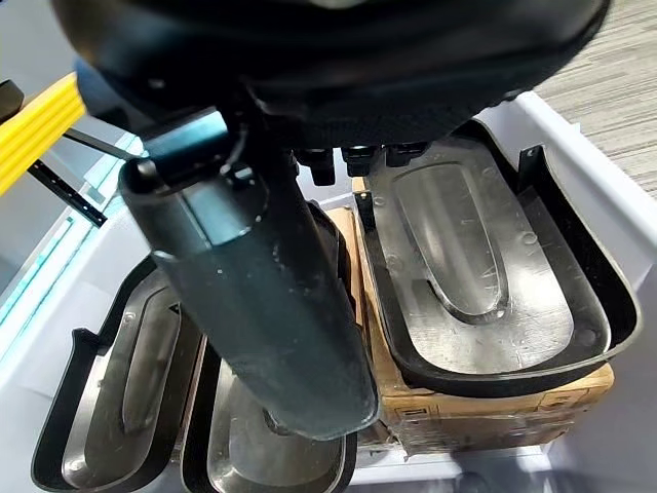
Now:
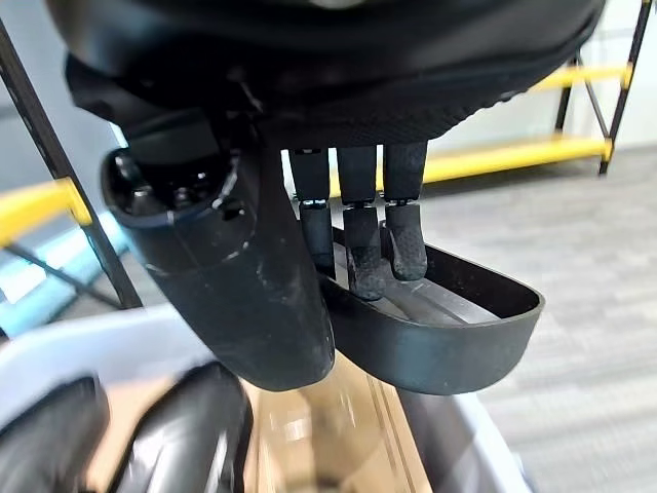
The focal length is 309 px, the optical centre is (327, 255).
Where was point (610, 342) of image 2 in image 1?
out of view
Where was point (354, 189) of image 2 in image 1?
moved
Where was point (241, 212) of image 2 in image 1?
on the gripper
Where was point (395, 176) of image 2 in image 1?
moved
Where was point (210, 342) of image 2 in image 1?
on the gripper
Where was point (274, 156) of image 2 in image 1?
on the gripper
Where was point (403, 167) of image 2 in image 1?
moved
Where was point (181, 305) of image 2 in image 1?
on the gripper
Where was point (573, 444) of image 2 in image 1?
out of view
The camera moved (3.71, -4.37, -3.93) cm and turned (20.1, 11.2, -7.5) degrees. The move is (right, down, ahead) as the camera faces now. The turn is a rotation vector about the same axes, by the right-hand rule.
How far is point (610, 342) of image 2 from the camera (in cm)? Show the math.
In image 1: out of view, so can't triangulate
Depth by eye ~ 80.6 cm
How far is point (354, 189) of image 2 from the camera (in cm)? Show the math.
In image 1: it moved, so can't triangulate
Depth by eye ~ 13.5 cm
